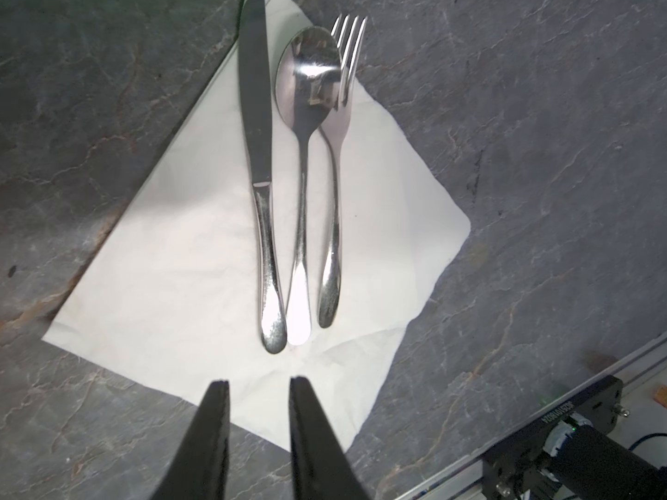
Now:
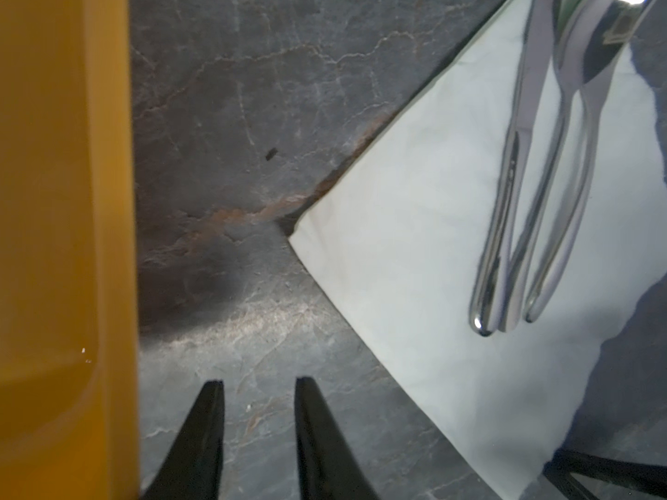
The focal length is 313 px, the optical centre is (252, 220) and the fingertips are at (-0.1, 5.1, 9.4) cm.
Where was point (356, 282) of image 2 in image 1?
[127, 348]
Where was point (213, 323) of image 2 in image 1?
[8, 410]
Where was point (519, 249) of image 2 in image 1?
[293, 276]
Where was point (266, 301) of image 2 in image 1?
[53, 380]
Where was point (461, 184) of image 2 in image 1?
[212, 243]
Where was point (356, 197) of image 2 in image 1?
[103, 285]
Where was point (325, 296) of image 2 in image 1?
[102, 366]
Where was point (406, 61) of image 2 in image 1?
[123, 159]
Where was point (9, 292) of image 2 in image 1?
out of view
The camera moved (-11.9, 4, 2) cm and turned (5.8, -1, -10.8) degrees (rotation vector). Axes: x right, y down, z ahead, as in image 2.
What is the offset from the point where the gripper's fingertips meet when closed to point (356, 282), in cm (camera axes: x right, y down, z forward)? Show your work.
In image 1: (127, 348)
Lens distortion: small
Corrected for the turn = (127, 348) rotated by (-5.8, 1, 10.8) degrees = (102, 359)
Disparity in x = 102 - 356 = -254 px
Pixels from centre = 102 - 252 = -150 px
Depth = (focal length * move right - pixels from centre * move ahead) / disparity = (313 * (-11.9) - (-150) * 2) / (-254) = (-3724.7 - (-300)) / (-254) = -3424.7 / (-254) = 13.5 cm
Right of the camera ≈ 4.5 cm
Down from the camera ≈ 2.5 cm
Offset = (right, down, depth) - fingertips = (4.5, 2.5, 13.5) - (-0.1, 5.1, 9.4) = (4.6, -2.6, 4.1) cm
If I closed now, would that point be between the fingertips? no
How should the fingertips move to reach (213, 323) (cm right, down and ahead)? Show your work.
In image 1: (8, 410)
Lens distortion: small
Corrected for the turn = (8, 410) rotated by (-5.8, 1, 10.8) degrees = (-34, 400)
Disparity in x = -34 - 213 = -247 px
Pixels from centre = -34 - 252 = -286 px
Depth = (focal length * move right - pixels from centre * move ahead) / disparity = (313 * (-11.9) - (-286) * 2) / (-247) = (-3724.7 - (-572)) / (-247) = -3152.7 / (-247) = 12.8 cm
Right of the camera ≈ -1.6 cm
Down from the camera ≈ 3.9 cm
Offset = (right, down, depth) - fingertips = (-1.6, 3.9, 12.8) - (-0.1, 5.1, 9.4) = (-1.5, -1.2, 3.4) cm
If I closed now, would that point be between the fingertips? no
